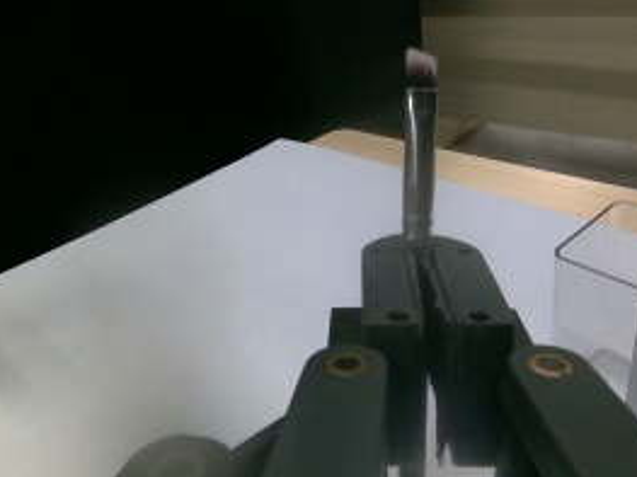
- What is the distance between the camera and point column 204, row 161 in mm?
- 1033mm.
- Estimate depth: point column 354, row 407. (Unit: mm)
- 61mm.
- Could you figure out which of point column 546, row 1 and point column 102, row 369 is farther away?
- Point column 546, row 1.
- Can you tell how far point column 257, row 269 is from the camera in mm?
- 450mm.
